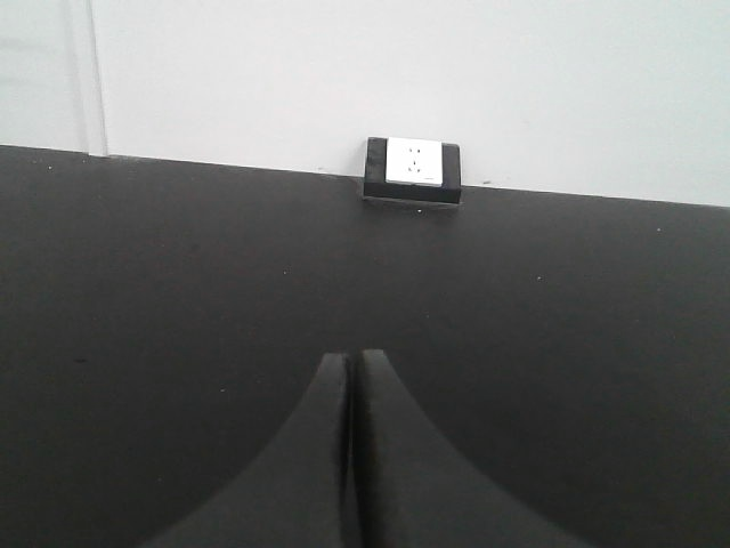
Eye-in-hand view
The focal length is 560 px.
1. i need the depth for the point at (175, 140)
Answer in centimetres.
I'd say 91.7 centimetres.
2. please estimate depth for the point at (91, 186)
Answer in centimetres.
I'd estimate 80.1 centimetres.
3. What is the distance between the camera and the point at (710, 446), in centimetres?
43.3 centimetres, roughly.
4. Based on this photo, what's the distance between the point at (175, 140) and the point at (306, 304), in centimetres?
Close to 48.2 centimetres.
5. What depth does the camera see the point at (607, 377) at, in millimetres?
About 501 millimetres.
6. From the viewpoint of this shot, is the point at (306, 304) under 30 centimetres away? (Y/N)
N
